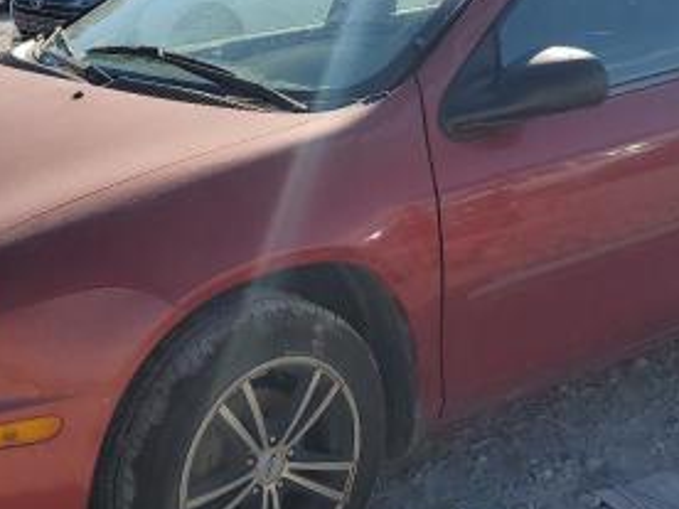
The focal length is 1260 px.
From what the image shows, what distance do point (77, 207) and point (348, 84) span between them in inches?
31.3

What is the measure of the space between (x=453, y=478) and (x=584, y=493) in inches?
14.2

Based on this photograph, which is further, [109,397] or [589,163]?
[589,163]

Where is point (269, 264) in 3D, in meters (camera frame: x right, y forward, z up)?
(-0.15, 2.69, -0.02)

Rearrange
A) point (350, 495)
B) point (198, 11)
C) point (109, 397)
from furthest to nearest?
point (198, 11) → point (350, 495) → point (109, 397)

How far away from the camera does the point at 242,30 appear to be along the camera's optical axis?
3.53 metres

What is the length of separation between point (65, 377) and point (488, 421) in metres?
1.74

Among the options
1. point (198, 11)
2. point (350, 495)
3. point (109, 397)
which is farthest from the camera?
point (198, 11)

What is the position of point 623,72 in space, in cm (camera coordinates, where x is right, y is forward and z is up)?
(78, 344, 50)

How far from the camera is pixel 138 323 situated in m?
2.50

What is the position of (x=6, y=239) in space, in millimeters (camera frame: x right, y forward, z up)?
(-669, 2514, 30)

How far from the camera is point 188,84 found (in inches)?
126

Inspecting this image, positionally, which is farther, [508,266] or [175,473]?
[508,266]

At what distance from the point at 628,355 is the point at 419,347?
89 centimetres

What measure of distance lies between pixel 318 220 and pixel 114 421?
0.63 meters

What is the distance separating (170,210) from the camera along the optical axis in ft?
8.59

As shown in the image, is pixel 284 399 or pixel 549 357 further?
pixel 549 357

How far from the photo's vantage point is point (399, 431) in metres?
3.11

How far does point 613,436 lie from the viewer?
3794mm

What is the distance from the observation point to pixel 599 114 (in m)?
3.29

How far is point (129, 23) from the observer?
3.72 metres

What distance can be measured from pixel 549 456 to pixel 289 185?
4.48ft

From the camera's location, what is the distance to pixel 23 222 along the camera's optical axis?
2557mm
